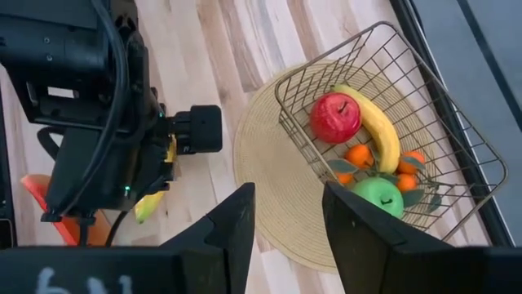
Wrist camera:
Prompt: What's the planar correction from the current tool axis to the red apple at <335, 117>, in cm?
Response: right by 9.6, then down by 4.0

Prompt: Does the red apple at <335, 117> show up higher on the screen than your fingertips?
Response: Yep

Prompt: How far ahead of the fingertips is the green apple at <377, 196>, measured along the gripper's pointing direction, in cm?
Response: 24.1

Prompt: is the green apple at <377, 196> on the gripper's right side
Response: Yep

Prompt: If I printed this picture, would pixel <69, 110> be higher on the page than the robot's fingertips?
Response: Yep

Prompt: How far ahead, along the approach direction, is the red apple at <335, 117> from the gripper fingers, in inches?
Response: 11.7

